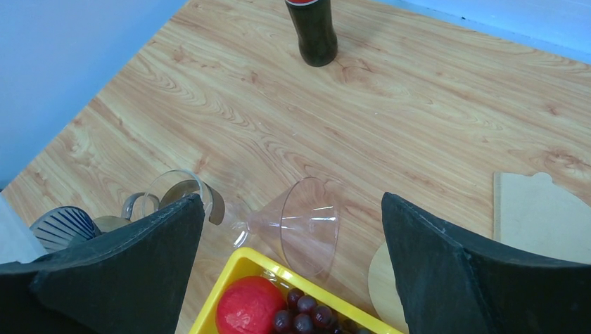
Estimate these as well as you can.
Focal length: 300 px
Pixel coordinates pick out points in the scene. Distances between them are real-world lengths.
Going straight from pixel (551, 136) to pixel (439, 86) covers 15.2 centimeters.
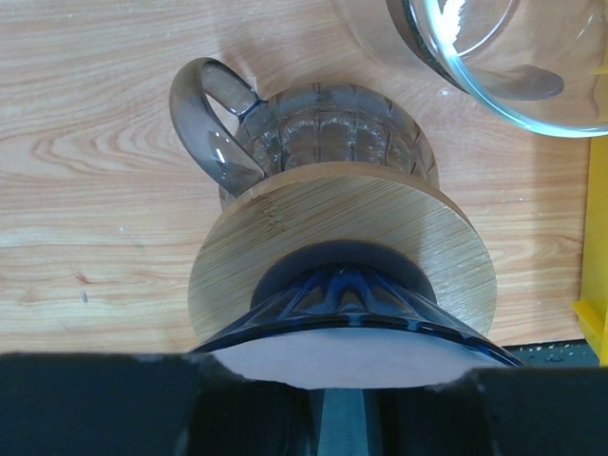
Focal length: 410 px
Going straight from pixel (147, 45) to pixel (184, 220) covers 9.2 centimeters.
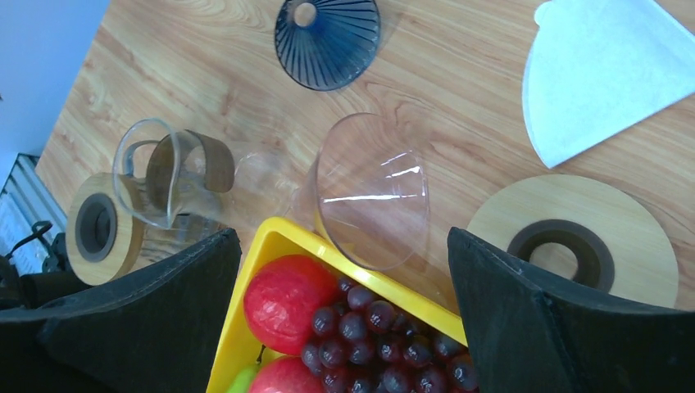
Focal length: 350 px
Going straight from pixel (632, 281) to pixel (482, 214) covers 9.3 centimeters.
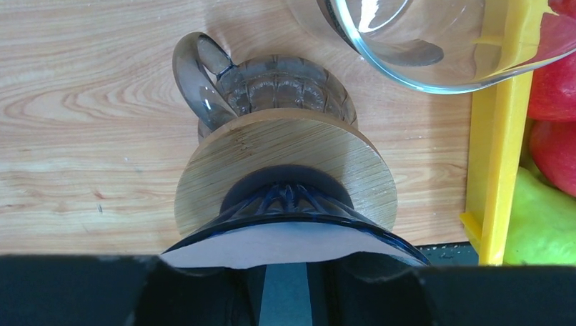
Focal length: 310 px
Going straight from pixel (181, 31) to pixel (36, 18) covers 8.8 centimeters.
